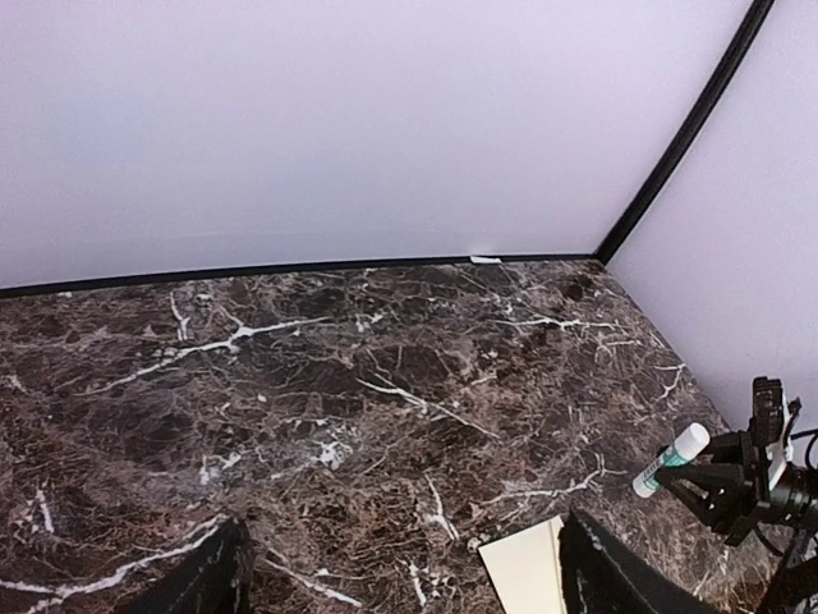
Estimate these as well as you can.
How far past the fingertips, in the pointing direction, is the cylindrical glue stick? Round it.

Roughly 16 cm

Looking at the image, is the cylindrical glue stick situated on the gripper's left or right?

Right

